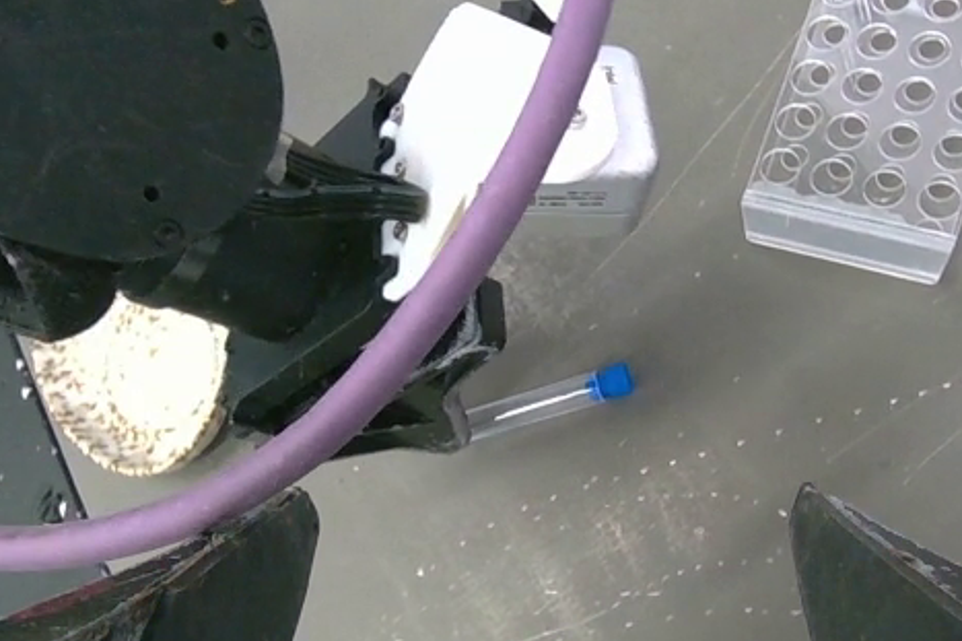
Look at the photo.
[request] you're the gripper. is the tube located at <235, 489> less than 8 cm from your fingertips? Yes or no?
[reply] yes
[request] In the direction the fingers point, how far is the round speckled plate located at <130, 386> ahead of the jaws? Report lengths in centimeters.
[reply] 17.5
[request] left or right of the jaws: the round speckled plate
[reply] left
